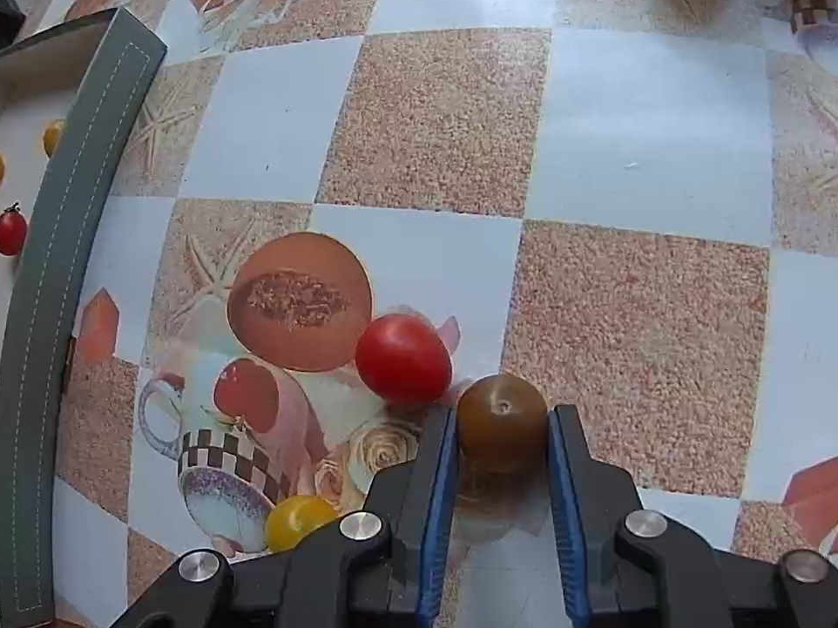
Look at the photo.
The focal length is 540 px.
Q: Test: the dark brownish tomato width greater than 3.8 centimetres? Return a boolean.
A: False
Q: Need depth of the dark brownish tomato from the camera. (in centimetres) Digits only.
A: 11.3
